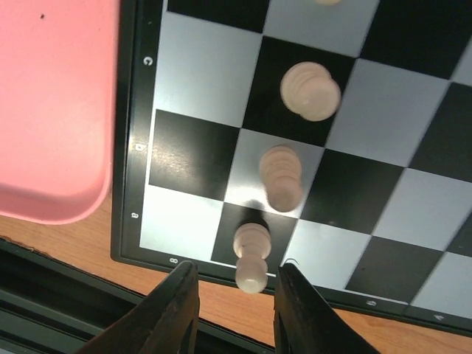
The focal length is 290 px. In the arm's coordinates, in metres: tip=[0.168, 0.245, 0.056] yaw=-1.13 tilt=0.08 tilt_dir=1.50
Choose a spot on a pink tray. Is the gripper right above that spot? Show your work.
Pink tray: at (57, 44)
Spot straight below the gripper: (242, 254)
Gap right in the image: about -0.074 m
Gap up in the image: about 0.071 m
Image right, in the arm's axes = (cos(yaw), sin(yaw)) = (cos(-1.13), sin(-1.13)) = (0.427, -0.904)
Image up, in the arm's axes = (-sin(yaw), cos(yaw)) = (0.904, 0.427)
Move = gap right * image right + gap up * image up = -0.074 * (0.427, -0.904) + 0.071 * (0.904, 0.427) = (0.033, 0.097) m
Goal = tip + move = (0.168, 0.245) + (0.033, 0.097) = (0.201, 0.342) m
Length of the move = sqrt(0.033^2 + 0.097^2) = 0.102 m
Lined up (within 0.02 m)? 0.102 >= 0.02, so no
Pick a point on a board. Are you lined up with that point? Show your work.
Board: at (377, 234)
Spot straight below the gripper: (242, 254)
Gap right in the image: about 0.056 m
Gap up in the image: about -0.002 m
Image right, in the arm's axes = (cos(yaw), sin(yaw)) = (cos(-1.13), sin(-1.13)) = (0.427, -0.904)
Image up, in the arm's axes = (-sin(yaw), cos(yaw)) = (0.904, 0.427)
Move = gap right * image right + gap up * image up = 0.056 * (0.427, -0.904) + (-0.002) * (0.904, 0.427) = (0.022, -0.051) m
Goal = tip + move = (0.168, 0.245) + (0.022, -0.051) = (0.190, 0.194) m
Length of the move = sqrt(0.022^2 + (-0.051)^2) = 0.056 m
Lined up (within 0.02 m)? 0.056 >= 0.02, so no
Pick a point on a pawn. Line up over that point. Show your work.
Pawn: at (281, 165)
Spot straight below the gripper: (242, 254)
Gap right in the image: about 0.013 m
Gap up in the image: about 0.034 m
Image right, in the arm's axes = (cos(yaw), sin(yaw)) = (cos(-1.13), sin(-1.13)) = (0.427, -0.904)
Image up, in the arm's axes = (-sin(yaw), cos(yaw)) = (0.904, 0.427)
Move = gap right * image right + gap up * image up = 0.013 * (0.427, -0.904) + 0.034 * (0.904, 0.427) = (0.036, 0.003) m
Goal = tip + move = (0.168, 0.245) + (0.036, 0.003) = (0.204, 0.248) m
Length of the move = sqrt(0.036^2 + 0.003^2) = 0.036 m
Lined up to begin with (within 0.02 m)? 0.036 >= 0.02, so no
